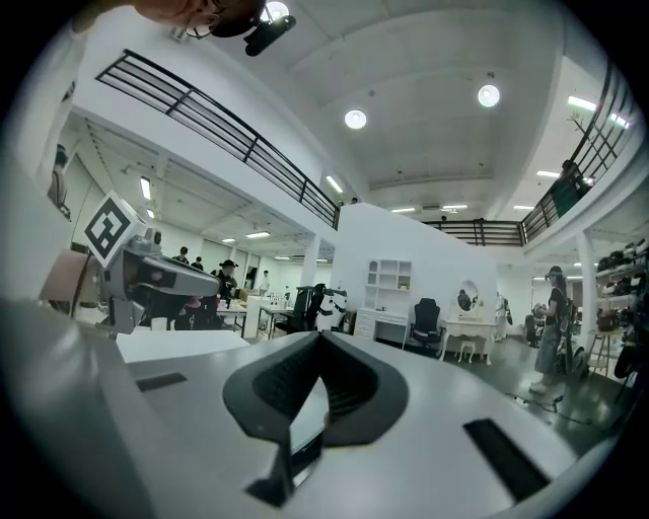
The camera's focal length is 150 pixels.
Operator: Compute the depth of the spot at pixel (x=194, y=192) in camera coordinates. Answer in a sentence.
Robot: The camera sees the spot at pixel (x=194, y=192) at a depth of 271.4 cm.
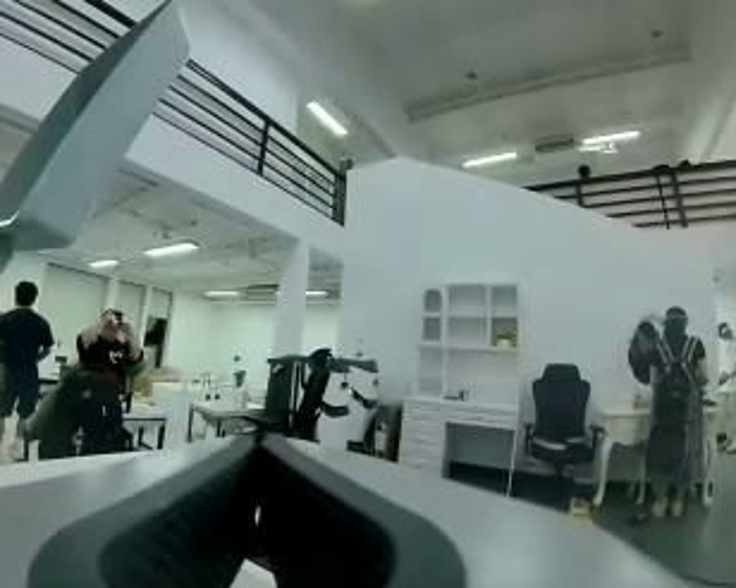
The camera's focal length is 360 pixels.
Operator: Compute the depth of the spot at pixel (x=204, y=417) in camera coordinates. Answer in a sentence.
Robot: The camera sees the spot at pixel (x=204, y=417) at a depth of 298.3 cm.
